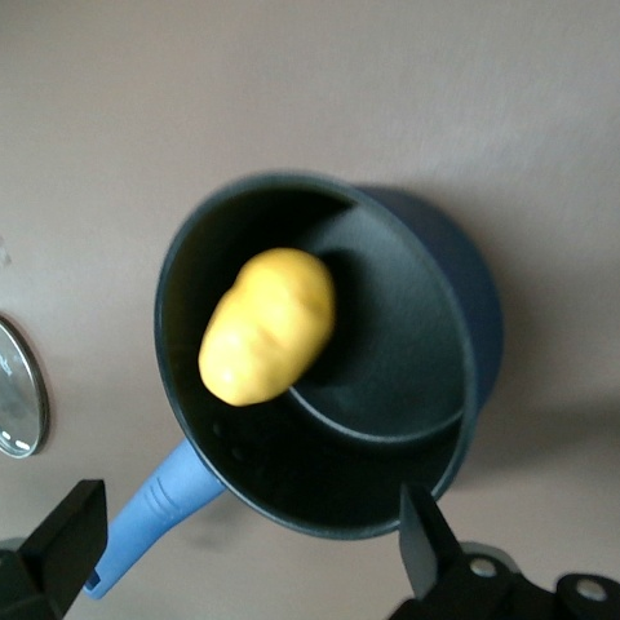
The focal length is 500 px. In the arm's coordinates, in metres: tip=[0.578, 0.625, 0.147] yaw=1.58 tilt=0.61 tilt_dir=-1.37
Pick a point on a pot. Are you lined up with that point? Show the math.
Pot: at (392, 375)
Spot straight below the gripper: (412, 372)
Error right in the picture ≈ -0.012 m
Error up in the picture ≈ -0.004 m
Picture right, in the arm's axes = (cos(yaw), sin(yaw)) = (cos(1.58), sin(1.58)) = (-0.009, 1.000)
Picture up, in the arm's axes = (-sin(yaw), cos(yaw)) = (-1.000, -0.009)
Move = error right × picture right + error up × picture up = -0.012 × (-0.009, 1.000) + (-0.004) × (-1.000, -0.009) = (0.004, -0.012) m
Target = tip + move = (0.578, 0.625) + (0.004, -0.012) = (0.582, 0.613) m
Distance to move = √(0.004² + (-0.012)²) = 0.013 m
Lined up (within 0.02 m)? 0.013 < 0.02, so yes
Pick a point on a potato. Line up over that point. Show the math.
Potato: at (265, 327)
Spot straight below the gripper: (412, 372)
Error right in the picture ≈ -0.060 m
Error up in the picture ≈ 0.030 m
Picture right, in the arm's axes = (cos(yaw), sin(yaw)) = (cos(1.58), sin(1.58)) = (-0.009, 1.000)
Picture up, in the arm's axes = (-sin(yaw), cos(yaw)) = (-1.000, -0.009)
Move = error right × picture right + error up × picture up = -0.060 × (-0.009, 1.000) + 0.030 × (-1.000, -0.009) = (-0.029, -0.060) m
Target = tip + move = (0.578, 0.625) + (-0.029, -0.060) = (0.549, 0.565) m
Distance to move = √((-0.029)² + (-0.060)²) = 0.067 m
Lined up before moving (within 0.02 m)? 0.067 ≥ 0.02, so no
